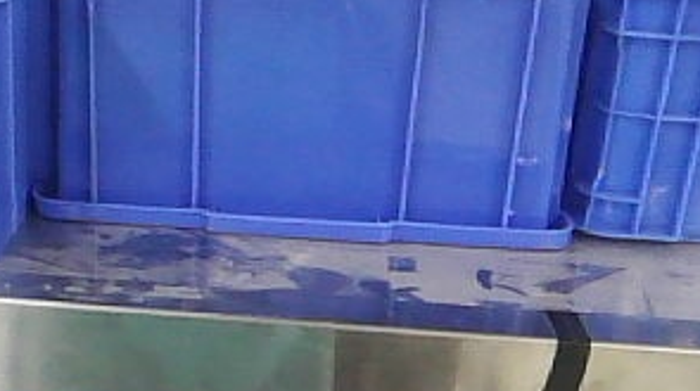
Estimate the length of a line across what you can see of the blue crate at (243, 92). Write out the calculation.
Real span ≈ 32.2 cm
Endpoints: (60, 85), (569, 106)
Span in the image = √((569 − 60)² + (106 − 85)²) = 509 px
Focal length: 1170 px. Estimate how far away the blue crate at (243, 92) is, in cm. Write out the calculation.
Depth = focal length × real span / span in the image = 1170 × 32.2 / 509 = 74.0 cm
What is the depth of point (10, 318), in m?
0.620
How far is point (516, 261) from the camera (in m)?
0.734
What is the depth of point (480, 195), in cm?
75.9
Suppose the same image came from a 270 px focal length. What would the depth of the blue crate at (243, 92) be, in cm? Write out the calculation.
Depth = focal length × real span / span in the image = 270 × 32.2 / 509 = 17.1 cm
